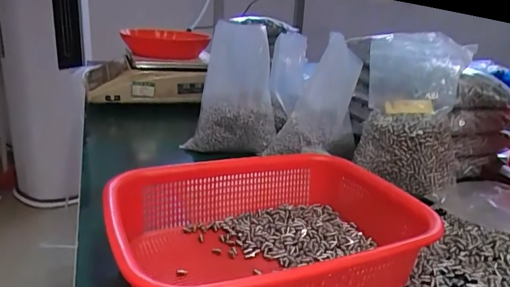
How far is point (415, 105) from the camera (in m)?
0.513
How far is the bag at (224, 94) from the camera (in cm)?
68.2
